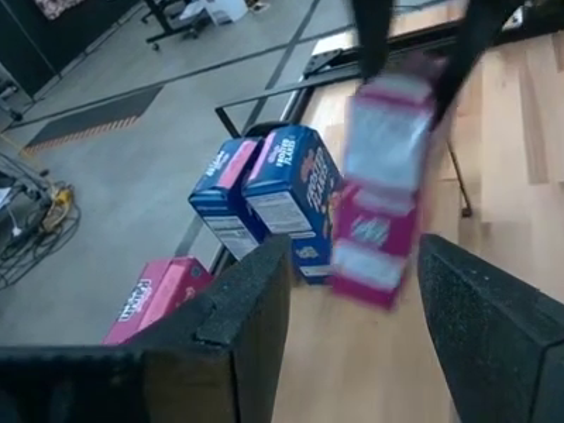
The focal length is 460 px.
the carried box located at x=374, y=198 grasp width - 3.4 cm
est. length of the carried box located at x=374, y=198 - 10.5 cm
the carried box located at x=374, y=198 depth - 20.4 cm
